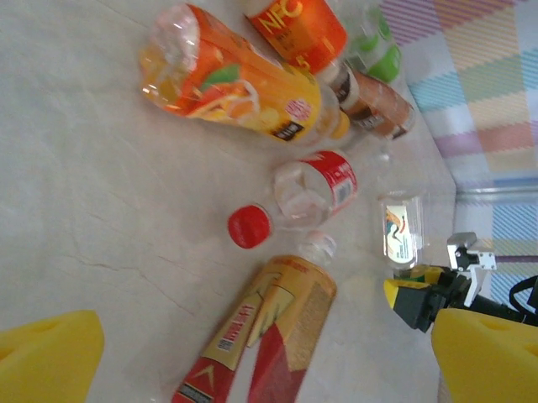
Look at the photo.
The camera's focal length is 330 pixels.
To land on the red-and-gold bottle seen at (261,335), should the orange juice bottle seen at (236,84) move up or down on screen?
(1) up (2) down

(2)

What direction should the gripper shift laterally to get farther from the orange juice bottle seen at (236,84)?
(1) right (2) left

(1)

